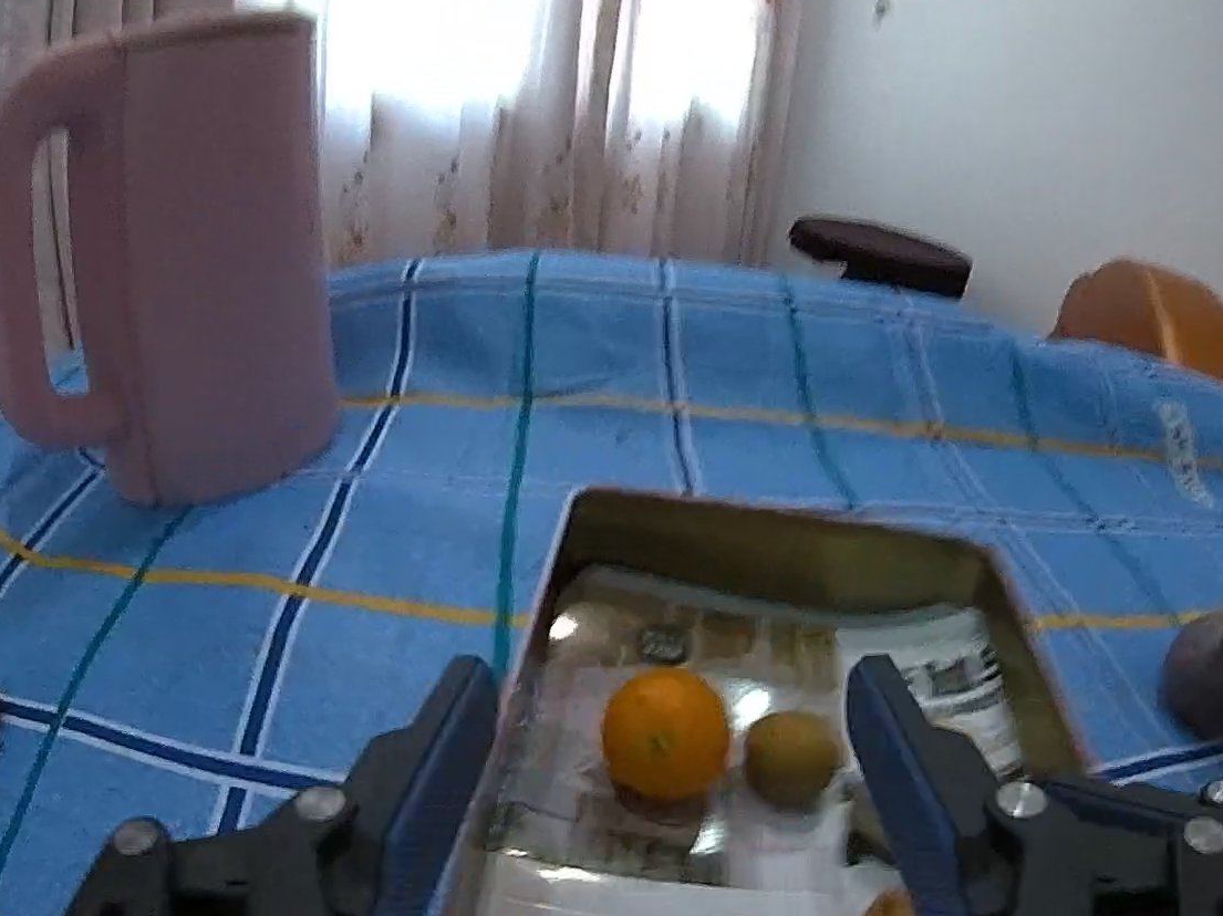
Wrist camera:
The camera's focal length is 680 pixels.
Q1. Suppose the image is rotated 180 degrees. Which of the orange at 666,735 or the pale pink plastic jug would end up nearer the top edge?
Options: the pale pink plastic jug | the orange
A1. the orange

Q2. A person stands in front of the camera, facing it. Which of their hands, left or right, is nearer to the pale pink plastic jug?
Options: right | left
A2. right

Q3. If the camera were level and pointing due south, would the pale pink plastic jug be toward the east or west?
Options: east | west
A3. east

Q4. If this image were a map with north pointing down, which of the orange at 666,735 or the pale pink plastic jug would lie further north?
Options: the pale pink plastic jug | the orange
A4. the orange

